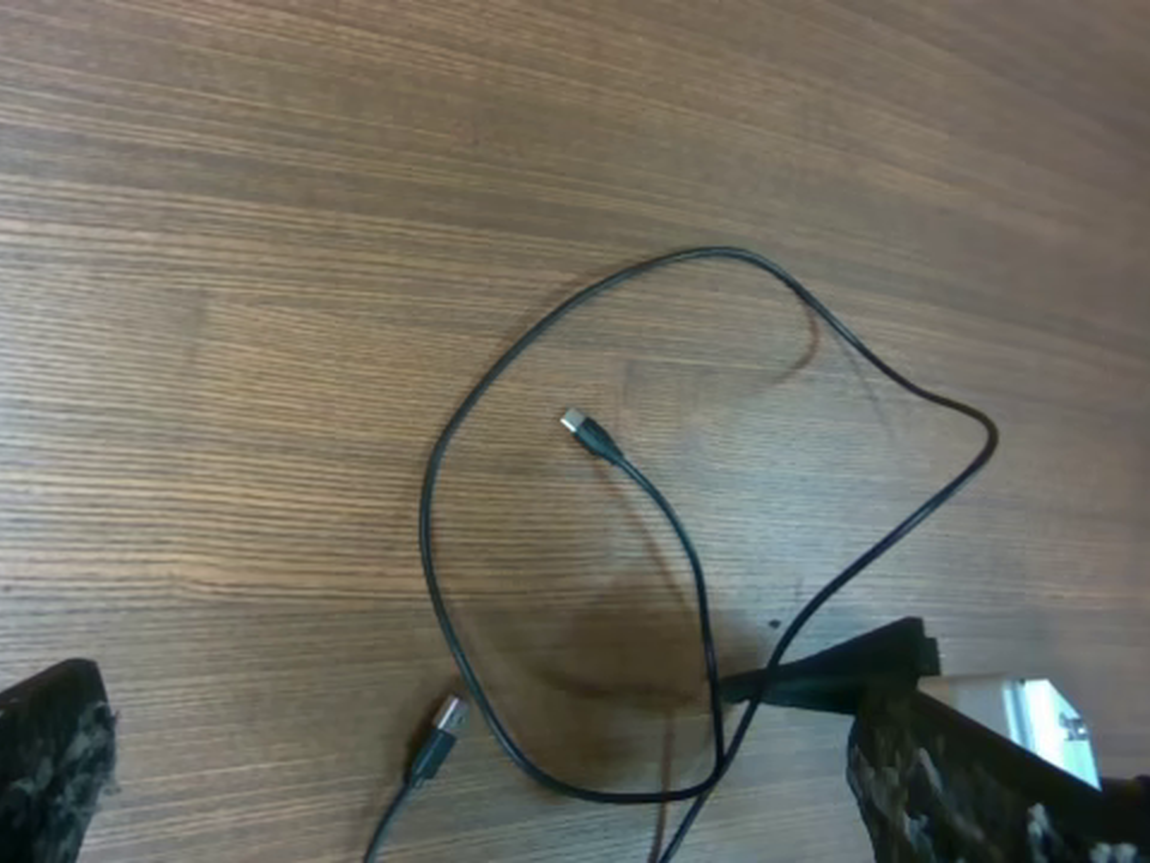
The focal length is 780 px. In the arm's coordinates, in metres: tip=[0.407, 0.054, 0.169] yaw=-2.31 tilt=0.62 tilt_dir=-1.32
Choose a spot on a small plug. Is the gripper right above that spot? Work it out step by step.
Small plug: at (580, 427)
Where the gripper would land: (291, 554)
Offset right in the image ≈ 0.112 m
Offset up in the image ≈ 0.047 m
Image right, in the arm's axes = (cos(yaw), sin(yaw)) = (cos(-2.31), sin(-2.31)) = (-0.674, -0.739)
Image up, in the arm's axes = (-sin(yaw), cos(yaw)) = (0.739, -0.674)
Move = offset right × image right + offset up × image up = 0.112 × (-0.674, -0.739) + 0.047 × (0.739, -0.674) = (-0.041, -0.114) m
Target = tip + move = (0.407, 0.054) + (-0.041, -0.114) = (0.366, -0.060) m
Distance to move = √((-0.041)² + (-0.114)²) = 0.121 m
Lined up (within 0.02 m)? 0.121 ≥ 0.02, so no
